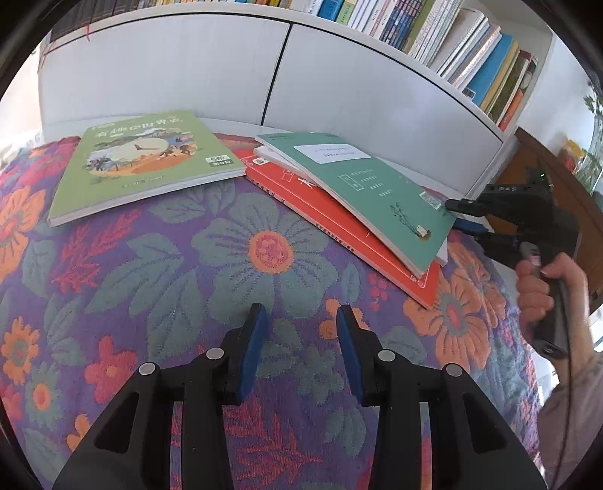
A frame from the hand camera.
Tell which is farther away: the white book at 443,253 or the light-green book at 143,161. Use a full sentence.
Measured from the camera, the farther of the white book at 443,253 and the light-green book at 143,161 is the white book.
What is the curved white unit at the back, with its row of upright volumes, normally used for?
Storing books
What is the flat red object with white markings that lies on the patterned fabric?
A book
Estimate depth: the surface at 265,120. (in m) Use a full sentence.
The surface at 265,120 is at a depth of 0.31 meters.
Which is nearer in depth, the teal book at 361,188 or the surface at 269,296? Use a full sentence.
Of the teal book at 361,188 and the surface at 269,296, the one in front from the camera's view is the surface at 269,296.
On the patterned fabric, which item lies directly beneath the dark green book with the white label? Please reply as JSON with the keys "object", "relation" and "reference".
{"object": "red book", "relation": "under", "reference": "dark green book"}
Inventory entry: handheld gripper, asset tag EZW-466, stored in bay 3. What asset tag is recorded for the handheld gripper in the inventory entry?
EZW-466
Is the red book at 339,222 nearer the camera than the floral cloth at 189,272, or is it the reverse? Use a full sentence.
Between the red book at 339,222 and the floral cloth at 189,272, the one that comes first in depth is the floral cloth.
